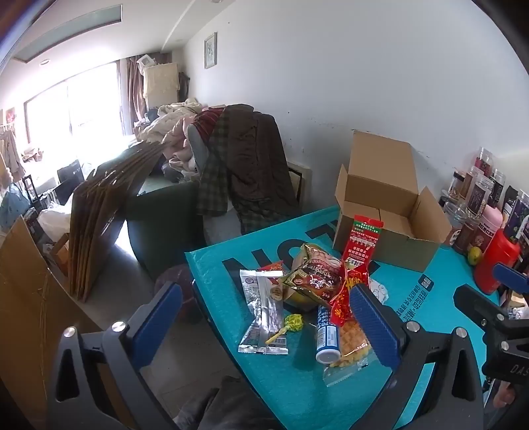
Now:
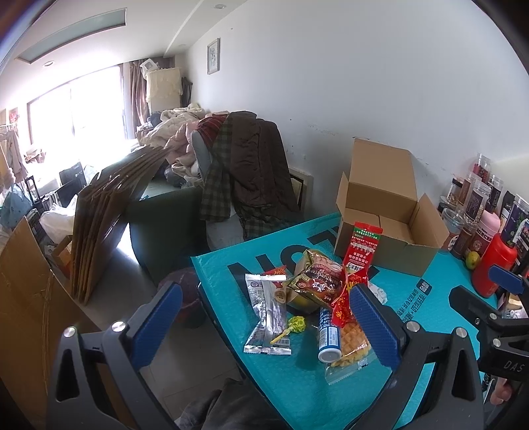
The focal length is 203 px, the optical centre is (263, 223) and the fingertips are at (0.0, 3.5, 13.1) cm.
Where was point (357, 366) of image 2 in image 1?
[357, 366]
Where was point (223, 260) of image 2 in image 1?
[218, 255]
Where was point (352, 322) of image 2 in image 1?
[351, 320]
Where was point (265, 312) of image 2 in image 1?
[260, 310]
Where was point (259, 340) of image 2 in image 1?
[254, 339]
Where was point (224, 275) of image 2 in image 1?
[219, 271]
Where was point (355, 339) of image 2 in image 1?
[355, 338]
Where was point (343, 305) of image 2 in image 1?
[342, 302]
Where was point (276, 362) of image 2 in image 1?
[272, 362]
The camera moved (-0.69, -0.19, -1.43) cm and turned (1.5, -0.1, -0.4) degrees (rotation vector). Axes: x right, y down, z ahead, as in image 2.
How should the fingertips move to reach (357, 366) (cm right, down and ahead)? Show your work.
Match in image 1: (357, 366)
Lens distortion: too large to triangulate
Depth ≈ 20.6 cm
Right of the camera ≈ 13.0 cm
Down from the camera ≈ 19.7 cm
Offset = (right, down, depth) - fingertips = (13.0, 19.7, 20.6) - (0.0, 3.5, 13.1) = (13.0, 16.2, 7.5) cm
Between the fingers? no
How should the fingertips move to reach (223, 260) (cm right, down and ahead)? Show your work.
Match in image 1: (218, 255)
Lens distortion: small
Corrected for the turn = (218, 255) rotated by (-1.5, 0.1, 0.4) degrees = (218, 260)
Parallax in x = 218 - 223 = -5 px, too small to triangulate
Depth ≈ 38.4 cm
Right of the camera ≈ -7.8 cm
Down from the camera ≈ 7.2 cm
Offset = (right, down, depth) - fingertips = (-7.8, 7.2, 38.4) - (0.0, 3.5, 13.1) = (-7.8, 3.7, 25.3) cm
Between the fingers? no
